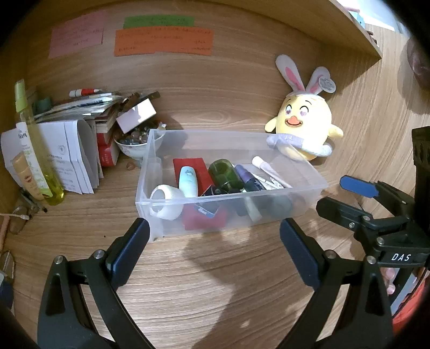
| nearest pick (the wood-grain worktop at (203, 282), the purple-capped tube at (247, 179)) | the wood-grain worktop |
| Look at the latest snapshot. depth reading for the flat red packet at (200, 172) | 26.4 cm |
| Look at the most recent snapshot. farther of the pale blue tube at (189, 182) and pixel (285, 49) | pixel (285, 49) |
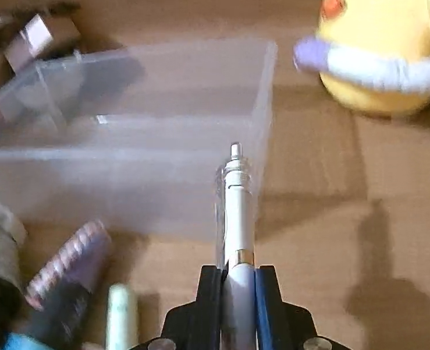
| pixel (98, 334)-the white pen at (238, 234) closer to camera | the white pen at (238, 234) |
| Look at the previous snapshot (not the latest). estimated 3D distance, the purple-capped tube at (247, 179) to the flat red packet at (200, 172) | 7.7 cm |
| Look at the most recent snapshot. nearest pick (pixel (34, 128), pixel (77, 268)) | pixel (77, 268) |
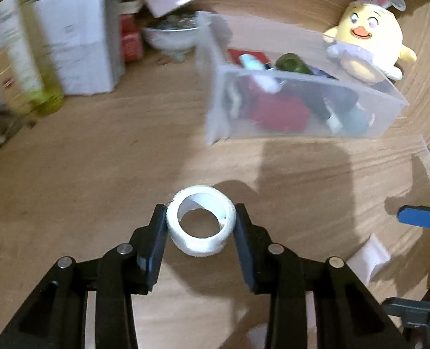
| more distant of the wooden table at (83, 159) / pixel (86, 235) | the wooden table at (83, 159) |
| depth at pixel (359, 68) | 28.2 cm |
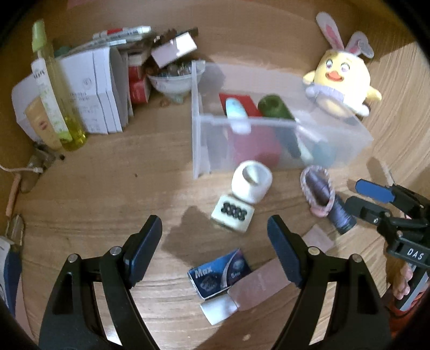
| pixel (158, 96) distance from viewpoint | 27.8 cm |
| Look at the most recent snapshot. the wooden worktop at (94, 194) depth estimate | 15.4 cm |
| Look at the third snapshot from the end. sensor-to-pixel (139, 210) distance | 22.2 cm |
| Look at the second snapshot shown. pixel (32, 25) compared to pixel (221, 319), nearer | pixel (221, 319) |
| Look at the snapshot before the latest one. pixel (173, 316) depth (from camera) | 10.8 cm |
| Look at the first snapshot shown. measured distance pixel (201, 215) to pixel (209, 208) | 1.3 cm |
